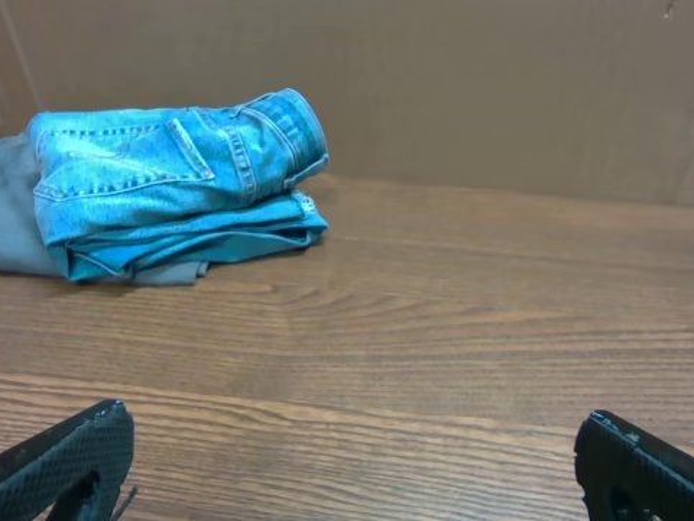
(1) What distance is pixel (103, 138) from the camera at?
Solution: Around 43.6 centimeters
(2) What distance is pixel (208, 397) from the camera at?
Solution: Around 29.7 centimeters
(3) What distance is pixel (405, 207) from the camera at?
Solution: Around 54.1 centimeters
